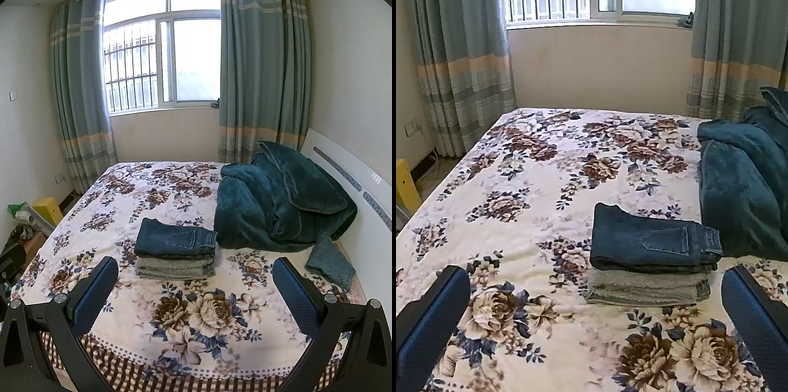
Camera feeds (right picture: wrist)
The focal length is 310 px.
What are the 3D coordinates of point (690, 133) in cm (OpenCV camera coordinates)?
(44.7, -28.2, 130.8)

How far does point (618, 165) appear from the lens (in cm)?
115.4

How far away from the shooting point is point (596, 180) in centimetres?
108.6

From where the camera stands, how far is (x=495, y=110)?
73.50 inches

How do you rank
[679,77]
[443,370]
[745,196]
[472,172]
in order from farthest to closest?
1. [679,77]
2. [472,172]
3. [745,196]
4. [443,370]

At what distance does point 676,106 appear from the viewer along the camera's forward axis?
1.676 metres

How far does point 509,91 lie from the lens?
1.793 meters

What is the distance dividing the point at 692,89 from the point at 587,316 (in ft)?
4.324

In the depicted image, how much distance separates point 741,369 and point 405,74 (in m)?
2.274

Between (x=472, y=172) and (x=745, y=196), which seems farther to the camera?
(x=472, y=172)

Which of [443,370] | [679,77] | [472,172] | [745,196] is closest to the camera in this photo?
[443,370]

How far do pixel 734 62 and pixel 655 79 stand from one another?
1.524 feet

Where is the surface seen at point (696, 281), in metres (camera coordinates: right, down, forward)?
(0.235, 0.196, 0.643)

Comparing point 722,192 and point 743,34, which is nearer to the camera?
point 722,192

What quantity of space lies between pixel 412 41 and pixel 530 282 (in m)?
1.875

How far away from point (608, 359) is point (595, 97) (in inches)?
59.75

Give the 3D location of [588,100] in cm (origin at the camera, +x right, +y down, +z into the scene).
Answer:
(-1.9, -58.2, 179.6)

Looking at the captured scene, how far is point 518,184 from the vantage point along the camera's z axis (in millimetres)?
1073

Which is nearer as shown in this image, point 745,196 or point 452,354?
point 452,354

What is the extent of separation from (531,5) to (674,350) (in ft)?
6.447

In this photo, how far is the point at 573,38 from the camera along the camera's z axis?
1.585 metres

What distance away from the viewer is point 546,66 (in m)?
1.717

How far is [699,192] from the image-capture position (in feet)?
3.266
